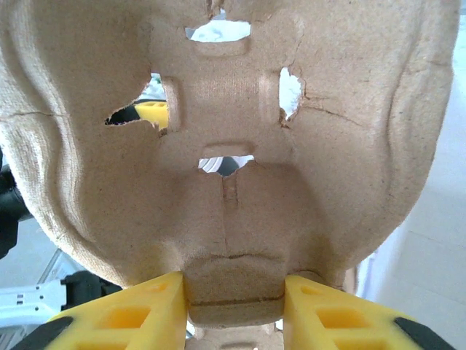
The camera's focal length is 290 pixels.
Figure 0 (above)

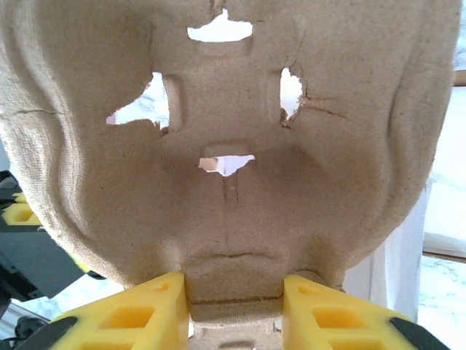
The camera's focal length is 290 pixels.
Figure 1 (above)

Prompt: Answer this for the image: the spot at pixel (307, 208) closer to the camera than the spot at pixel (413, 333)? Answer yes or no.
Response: no

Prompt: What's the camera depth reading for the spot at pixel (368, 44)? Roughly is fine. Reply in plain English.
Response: The range from the camera to the spot at pixel (368, 44) is 7 cm.

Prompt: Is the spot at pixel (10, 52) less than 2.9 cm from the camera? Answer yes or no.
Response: no

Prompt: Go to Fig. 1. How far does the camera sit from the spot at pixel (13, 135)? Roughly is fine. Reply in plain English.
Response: The spot at pixel (13, 135) lies at roughly 7 cm from the camera.

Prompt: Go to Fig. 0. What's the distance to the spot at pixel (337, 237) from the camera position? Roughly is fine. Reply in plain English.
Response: The range from the camera to the spot at pixel (337, 237) is 9 cm.

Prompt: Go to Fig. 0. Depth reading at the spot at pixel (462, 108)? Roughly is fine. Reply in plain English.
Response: The spot at pixel (462, 108) is at a depth of 43 cm.

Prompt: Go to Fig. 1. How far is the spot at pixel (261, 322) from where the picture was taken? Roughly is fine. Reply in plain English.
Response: The distance from the camera to the spot at pixel (261, 322) is 9 cm.

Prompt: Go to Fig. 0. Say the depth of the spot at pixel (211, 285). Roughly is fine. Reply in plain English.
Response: Looking through the camera, the spot at pixel (211, 285) is about 9 cm away.

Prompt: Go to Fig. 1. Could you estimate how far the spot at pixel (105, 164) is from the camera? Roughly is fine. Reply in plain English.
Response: Measured from the camera, the spot at pixel (105, 164) is 8 cm away.

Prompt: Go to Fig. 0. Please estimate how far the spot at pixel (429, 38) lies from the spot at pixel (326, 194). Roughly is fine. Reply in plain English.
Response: The spot at pixel (326, 194) lies at a distance from the spot at pixel (429, 38) of about 5 cm.

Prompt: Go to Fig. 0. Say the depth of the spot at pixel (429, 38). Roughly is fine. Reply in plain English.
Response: From the lens, the spot at pixel (429, 38) is about 6 cm away.

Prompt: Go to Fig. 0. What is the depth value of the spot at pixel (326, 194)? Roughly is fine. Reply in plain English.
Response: The estimated depth of the spot at pixel (326, 194) from the camera is 10 cm.

